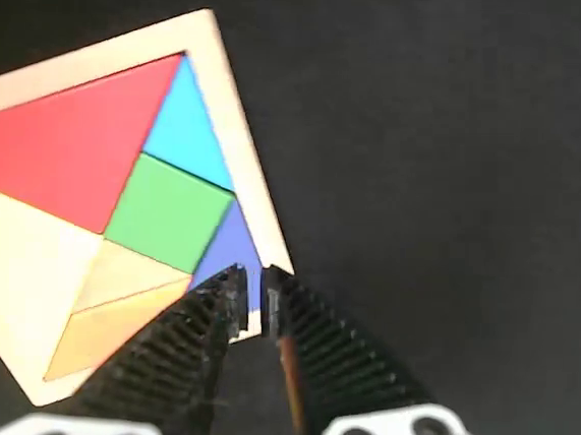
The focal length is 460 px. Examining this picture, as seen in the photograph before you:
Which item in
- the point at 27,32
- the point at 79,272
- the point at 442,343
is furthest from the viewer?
the point at 442,343

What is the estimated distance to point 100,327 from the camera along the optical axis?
191 mm

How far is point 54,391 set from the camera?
199 millimetres

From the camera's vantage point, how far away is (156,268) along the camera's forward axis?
18.5cm

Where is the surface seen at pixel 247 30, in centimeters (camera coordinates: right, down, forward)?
(-1.5, -6.4, 16.0)

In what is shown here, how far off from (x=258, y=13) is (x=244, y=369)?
14.8 cm

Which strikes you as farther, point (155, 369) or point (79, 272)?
point (79, 272)

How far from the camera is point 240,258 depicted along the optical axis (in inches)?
7.42

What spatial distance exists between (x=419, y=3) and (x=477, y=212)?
87mm

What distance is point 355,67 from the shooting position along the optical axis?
6.64 inches

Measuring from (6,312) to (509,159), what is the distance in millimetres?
212

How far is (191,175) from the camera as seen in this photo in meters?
0.175

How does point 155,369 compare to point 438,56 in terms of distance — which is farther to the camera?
point 438,56

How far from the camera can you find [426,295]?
0.206 metres

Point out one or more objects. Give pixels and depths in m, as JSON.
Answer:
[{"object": "dark blue triangle", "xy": [232, 247], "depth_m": 0.186}, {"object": "pale tan triangle", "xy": [128, 277], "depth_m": 0.185}]

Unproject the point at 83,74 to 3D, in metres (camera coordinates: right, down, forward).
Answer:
(-0.070, -0.048, 0.158)

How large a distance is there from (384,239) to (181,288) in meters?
0.087

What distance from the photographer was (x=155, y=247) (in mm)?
182
